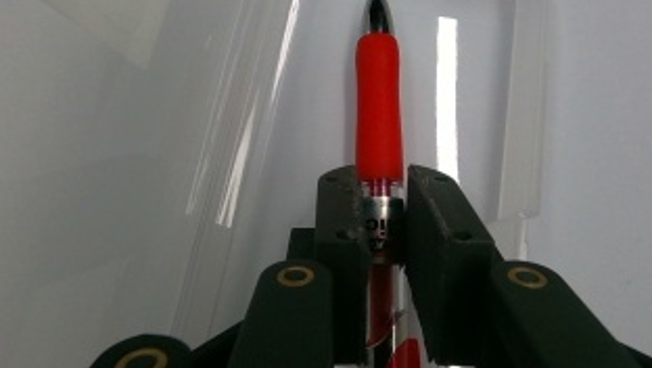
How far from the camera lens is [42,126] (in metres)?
0.129

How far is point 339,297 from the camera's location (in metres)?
0.076

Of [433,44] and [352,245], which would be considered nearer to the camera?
[352,245]

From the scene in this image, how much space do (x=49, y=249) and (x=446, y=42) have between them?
12.3 centimetres

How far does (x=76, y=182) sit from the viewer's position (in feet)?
0.408

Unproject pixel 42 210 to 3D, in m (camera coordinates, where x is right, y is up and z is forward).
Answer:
(-0.075, -0.007, 0.123)

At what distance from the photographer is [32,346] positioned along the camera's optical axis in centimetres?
11.5

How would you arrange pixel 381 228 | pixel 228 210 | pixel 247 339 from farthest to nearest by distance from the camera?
1. pixel 228 210
2. pixel 381 228
3. pixel 247 339

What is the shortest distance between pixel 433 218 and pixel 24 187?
110mm

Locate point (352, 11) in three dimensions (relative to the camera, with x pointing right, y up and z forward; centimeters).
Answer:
(0.8, 5.2, 13.5)

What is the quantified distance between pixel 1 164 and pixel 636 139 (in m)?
0.176

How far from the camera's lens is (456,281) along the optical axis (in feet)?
0.235

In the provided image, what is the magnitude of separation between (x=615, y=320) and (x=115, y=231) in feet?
0.429

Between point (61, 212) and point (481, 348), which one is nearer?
point (481, 348)

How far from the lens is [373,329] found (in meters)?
0.090

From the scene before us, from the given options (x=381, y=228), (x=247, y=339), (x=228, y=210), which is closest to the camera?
(x=247, y=339)

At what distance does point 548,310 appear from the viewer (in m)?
0.060

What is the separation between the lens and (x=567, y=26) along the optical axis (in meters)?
0.133

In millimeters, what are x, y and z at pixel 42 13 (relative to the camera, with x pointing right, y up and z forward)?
(-85, 51, 137)

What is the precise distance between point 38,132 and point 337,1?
93 millimetres

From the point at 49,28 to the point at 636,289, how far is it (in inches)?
7.09

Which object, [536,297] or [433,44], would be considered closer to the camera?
[536,297]

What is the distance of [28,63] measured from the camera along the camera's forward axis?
5.25 inches
